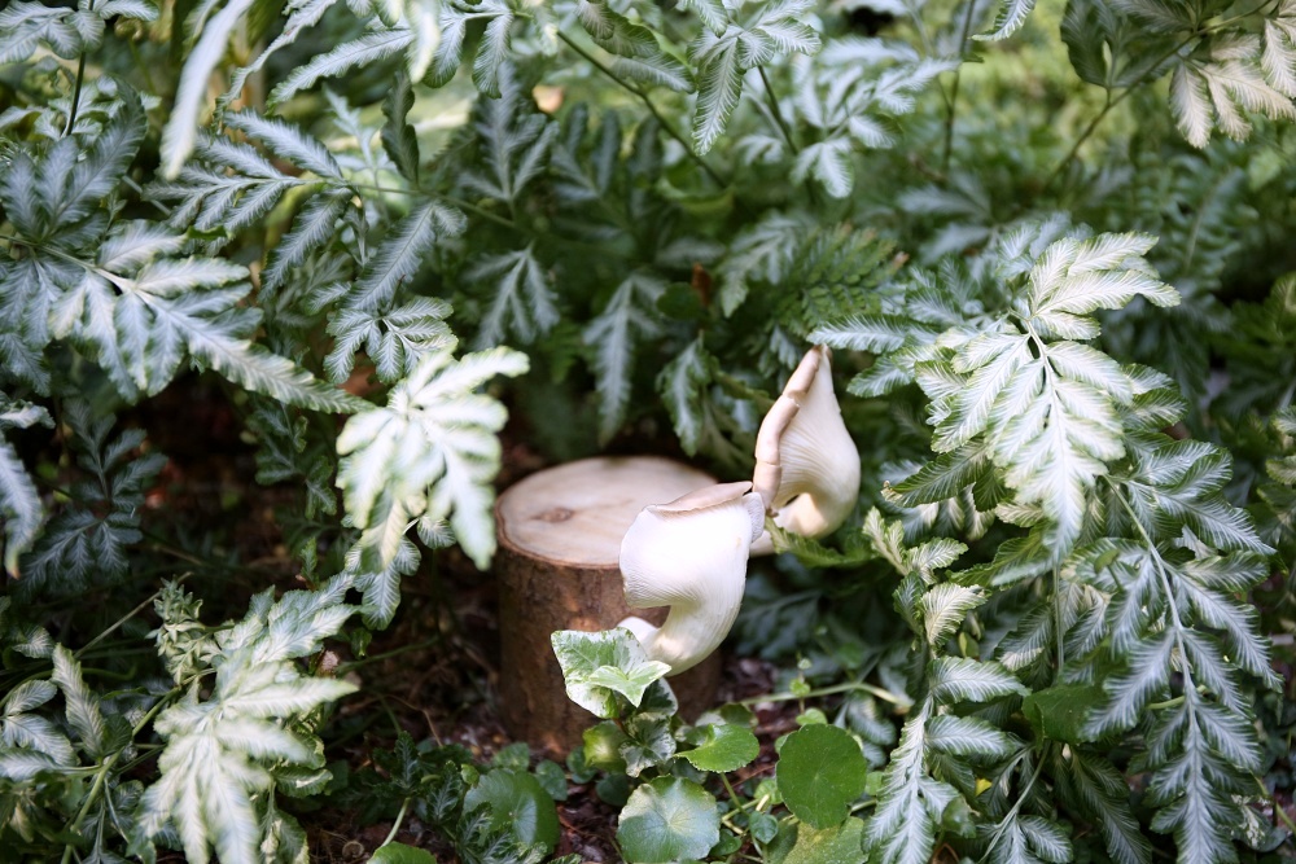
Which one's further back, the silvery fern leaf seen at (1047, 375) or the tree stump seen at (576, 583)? tree stump
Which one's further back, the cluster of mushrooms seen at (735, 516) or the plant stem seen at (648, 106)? plant stem
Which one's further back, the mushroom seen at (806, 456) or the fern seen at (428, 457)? mushroom
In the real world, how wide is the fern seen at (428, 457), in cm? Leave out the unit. 6
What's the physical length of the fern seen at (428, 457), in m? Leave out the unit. 0.09
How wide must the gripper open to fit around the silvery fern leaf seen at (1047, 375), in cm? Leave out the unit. 11
